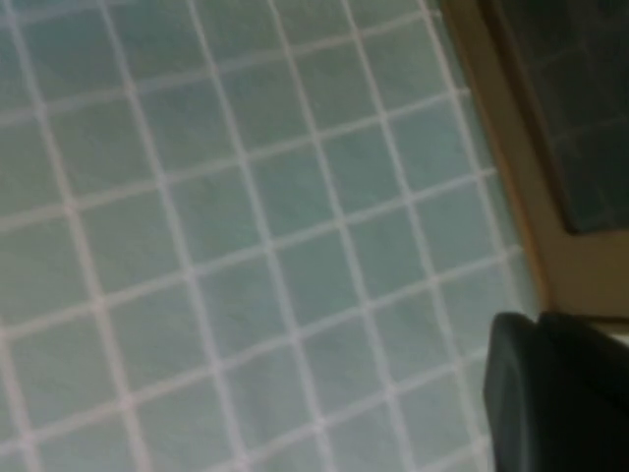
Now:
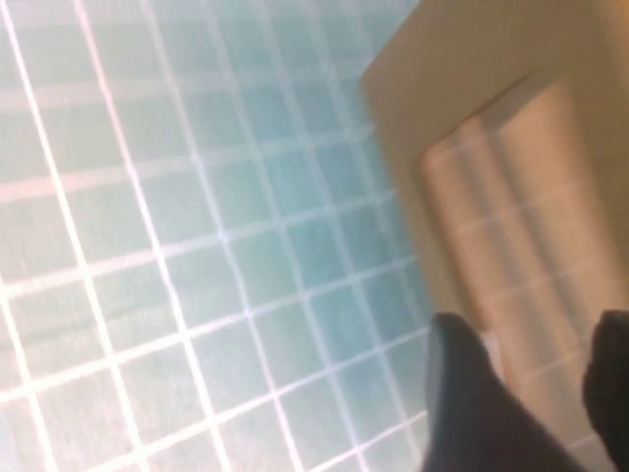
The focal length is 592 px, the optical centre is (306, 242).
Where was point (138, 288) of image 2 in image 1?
out of view
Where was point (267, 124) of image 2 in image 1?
out of view
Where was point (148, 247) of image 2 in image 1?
out of view
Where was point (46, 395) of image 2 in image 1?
out of view
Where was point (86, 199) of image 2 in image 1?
out of view
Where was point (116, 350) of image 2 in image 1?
out of view
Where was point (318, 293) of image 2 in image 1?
[156, 85]
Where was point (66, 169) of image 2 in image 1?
out of view
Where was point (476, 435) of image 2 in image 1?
on the gripper
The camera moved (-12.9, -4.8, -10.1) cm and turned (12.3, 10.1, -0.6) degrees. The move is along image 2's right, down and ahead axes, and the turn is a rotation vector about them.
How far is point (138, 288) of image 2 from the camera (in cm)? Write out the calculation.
Same point in image 1: out of view, so can't triangulate
Estimated depth ≈ 32.7 cm
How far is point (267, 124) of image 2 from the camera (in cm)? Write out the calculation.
Same point in image 1: out of view, so can't triangulate
Estimated depth ≈ 39.5 cm
